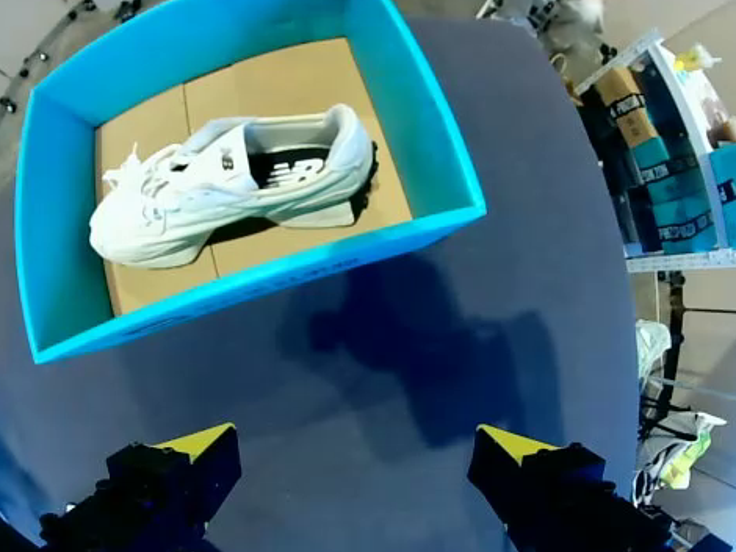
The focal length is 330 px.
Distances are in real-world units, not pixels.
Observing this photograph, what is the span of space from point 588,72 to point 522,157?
44.44 inches

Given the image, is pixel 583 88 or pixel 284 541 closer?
pixel 284 541

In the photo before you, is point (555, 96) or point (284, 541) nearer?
point (284, 541)

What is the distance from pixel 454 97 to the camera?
0.36m

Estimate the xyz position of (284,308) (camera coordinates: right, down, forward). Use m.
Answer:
(-0.084, 0.032, 0.323)

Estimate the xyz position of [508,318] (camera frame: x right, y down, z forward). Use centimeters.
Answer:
(16.0, 4.5, 35.0)

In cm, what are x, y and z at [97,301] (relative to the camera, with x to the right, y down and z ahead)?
(-29.7, 1.8, 27.3)

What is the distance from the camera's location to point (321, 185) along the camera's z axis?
239 mm

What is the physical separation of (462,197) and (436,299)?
0.14 meters

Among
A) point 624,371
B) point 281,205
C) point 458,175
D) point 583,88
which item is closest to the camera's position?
point 458,175

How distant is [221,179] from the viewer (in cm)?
21.3

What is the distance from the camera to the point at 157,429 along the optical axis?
296 mm

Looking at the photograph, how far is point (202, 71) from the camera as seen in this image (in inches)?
12.30

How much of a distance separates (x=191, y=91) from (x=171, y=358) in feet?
1.05

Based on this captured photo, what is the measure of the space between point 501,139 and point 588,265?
0.20 metres

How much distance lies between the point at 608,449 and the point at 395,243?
485 mm

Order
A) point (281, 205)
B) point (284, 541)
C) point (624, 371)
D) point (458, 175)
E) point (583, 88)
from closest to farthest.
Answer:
point (458, 175)
point (281, 205)
point (284, 541)
point (624, 371)
point (583, 88)

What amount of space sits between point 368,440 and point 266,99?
1.312ft

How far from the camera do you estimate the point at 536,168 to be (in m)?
0.37

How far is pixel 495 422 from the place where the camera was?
34.2cm

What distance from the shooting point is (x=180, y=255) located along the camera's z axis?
0.945 feet

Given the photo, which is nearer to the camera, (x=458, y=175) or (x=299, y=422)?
(x=458, y=175)

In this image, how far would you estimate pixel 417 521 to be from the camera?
323mm
